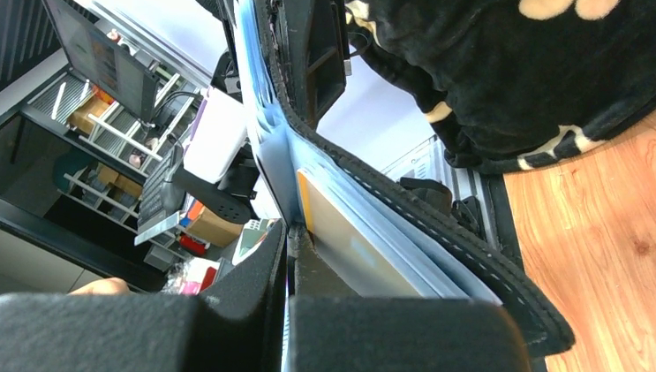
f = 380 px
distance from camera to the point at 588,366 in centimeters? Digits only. 36.8
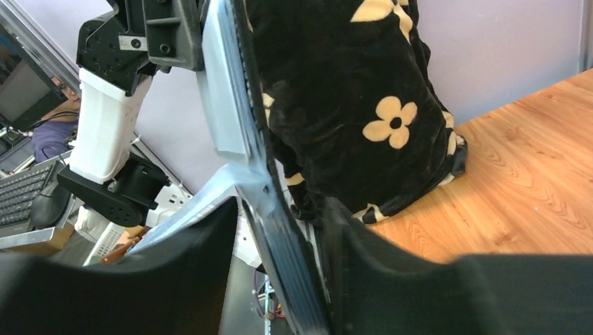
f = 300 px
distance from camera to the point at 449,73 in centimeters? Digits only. 66.8
